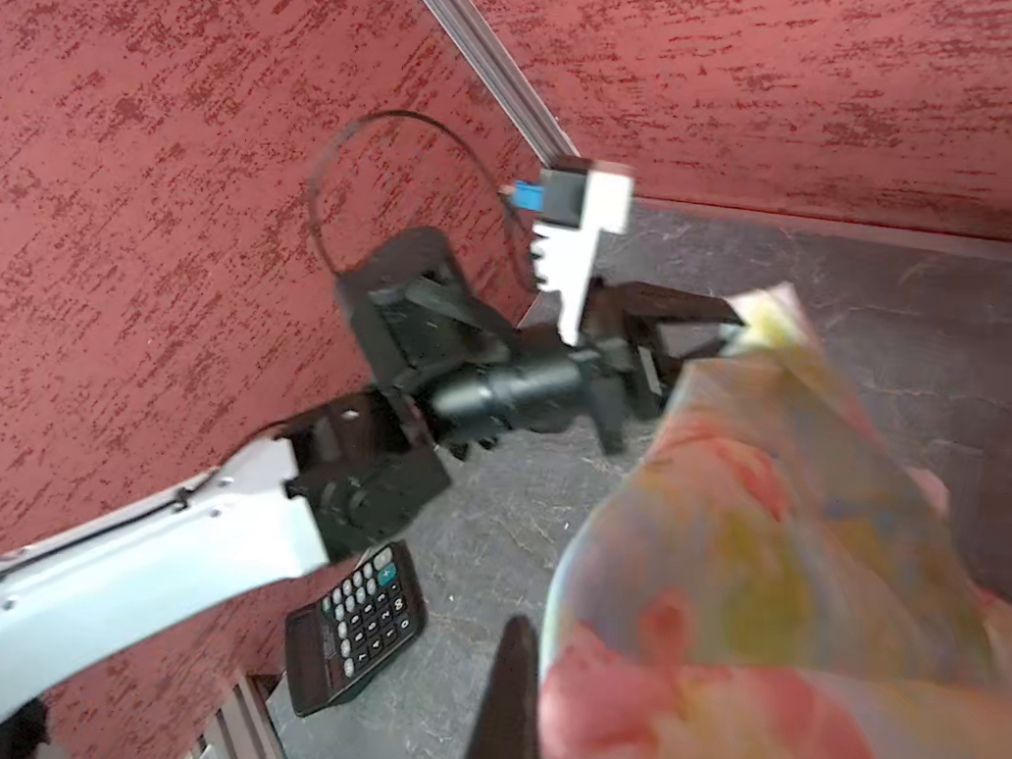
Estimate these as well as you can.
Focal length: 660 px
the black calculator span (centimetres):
16
